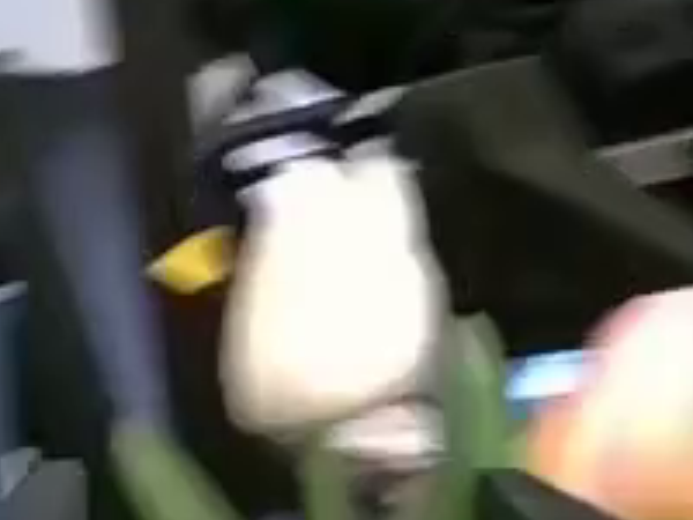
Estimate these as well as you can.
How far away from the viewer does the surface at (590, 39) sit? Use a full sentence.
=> In camera coordinates, the surface at (590, 39) has a depth of 235 millimetres.
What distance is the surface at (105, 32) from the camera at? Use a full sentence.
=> The picture puts the surface at (105, 32) at a depth of 505 millimetres.
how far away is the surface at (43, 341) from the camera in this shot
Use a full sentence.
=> From the viewpoint of this photo, the surface at (43, 341) is 2907 millimetres away.
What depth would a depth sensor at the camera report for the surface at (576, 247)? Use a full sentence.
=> The surface at (576, 247) appears at a camera distance of 186 millimetres.
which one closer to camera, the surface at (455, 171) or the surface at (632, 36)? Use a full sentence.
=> Of the surface at (455, 171) and the surface at (632, 36), nearest the camera position is the surface at (455, 171).
